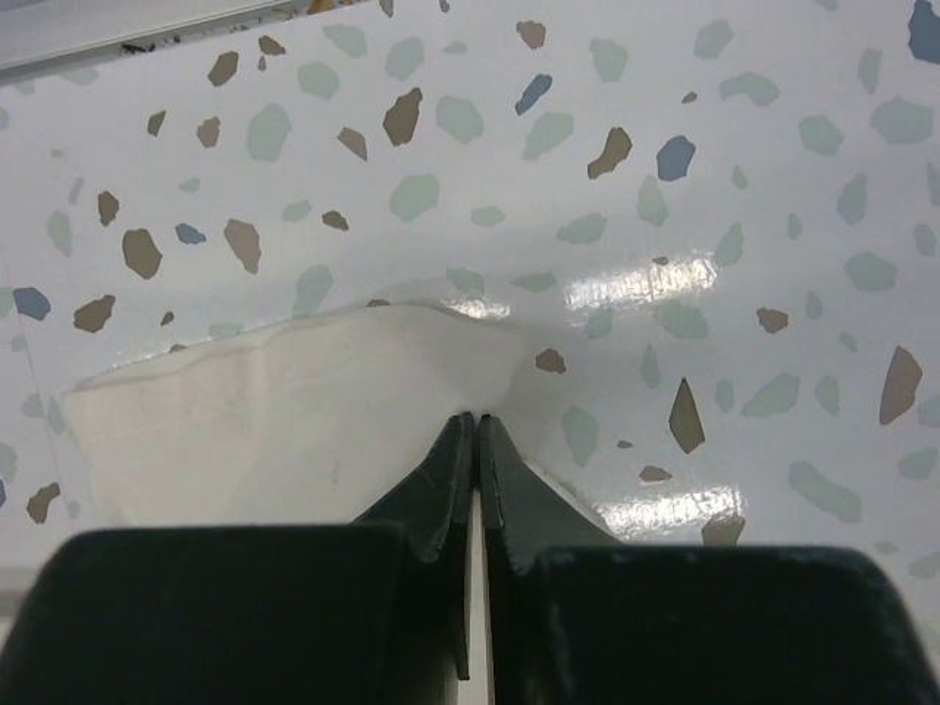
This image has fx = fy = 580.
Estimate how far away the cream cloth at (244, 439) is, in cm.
23.0
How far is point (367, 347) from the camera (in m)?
0.212
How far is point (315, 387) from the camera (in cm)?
21.5
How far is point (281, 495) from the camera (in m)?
0.220
